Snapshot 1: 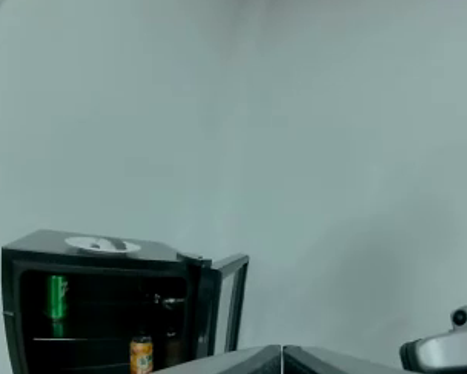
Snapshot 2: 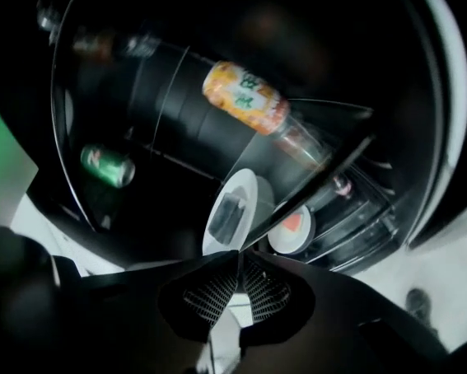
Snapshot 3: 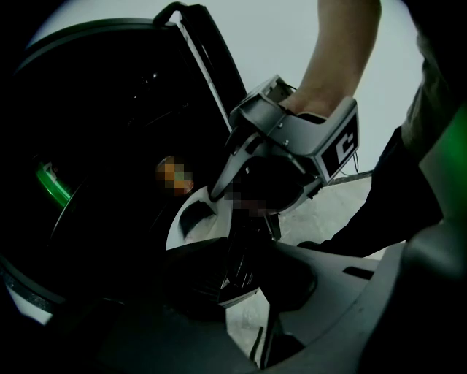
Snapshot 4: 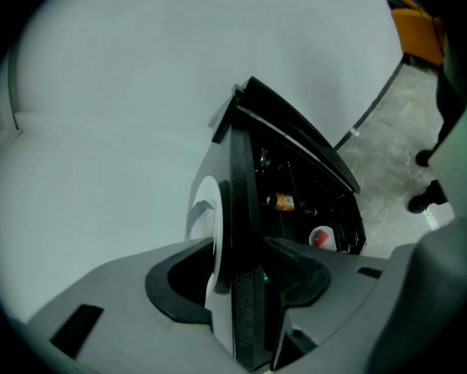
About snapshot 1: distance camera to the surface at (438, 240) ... 45cm
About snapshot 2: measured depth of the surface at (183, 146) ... 33cm
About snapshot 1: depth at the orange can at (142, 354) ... 51cm
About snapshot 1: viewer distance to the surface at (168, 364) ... 49cm
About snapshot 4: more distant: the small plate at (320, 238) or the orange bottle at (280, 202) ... the small plate
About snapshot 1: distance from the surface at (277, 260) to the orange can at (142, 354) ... 50cm
